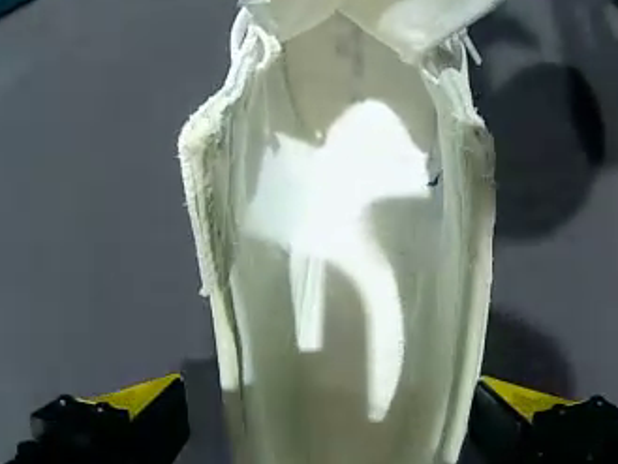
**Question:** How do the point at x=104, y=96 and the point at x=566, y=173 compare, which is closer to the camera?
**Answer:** The point at x=566, y=173.

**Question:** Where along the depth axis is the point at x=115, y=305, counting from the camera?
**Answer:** About 0.202 meters.

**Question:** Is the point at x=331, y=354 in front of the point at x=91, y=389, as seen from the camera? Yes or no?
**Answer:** Yes.

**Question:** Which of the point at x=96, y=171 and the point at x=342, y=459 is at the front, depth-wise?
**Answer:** The point at x=342, y=459.

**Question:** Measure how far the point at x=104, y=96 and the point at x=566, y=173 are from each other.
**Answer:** About 0.281 meters.

